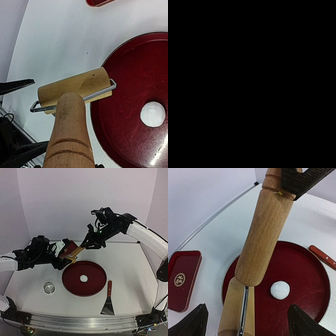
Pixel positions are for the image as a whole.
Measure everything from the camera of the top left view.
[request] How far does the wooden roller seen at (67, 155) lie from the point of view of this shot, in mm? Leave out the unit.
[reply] 79
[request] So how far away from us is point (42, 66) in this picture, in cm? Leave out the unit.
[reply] 51
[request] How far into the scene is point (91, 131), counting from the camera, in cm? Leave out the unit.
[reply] 41
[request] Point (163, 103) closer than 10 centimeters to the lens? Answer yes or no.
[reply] no
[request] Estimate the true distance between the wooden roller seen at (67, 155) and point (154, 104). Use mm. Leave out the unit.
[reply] 264
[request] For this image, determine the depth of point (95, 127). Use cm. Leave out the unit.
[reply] 38
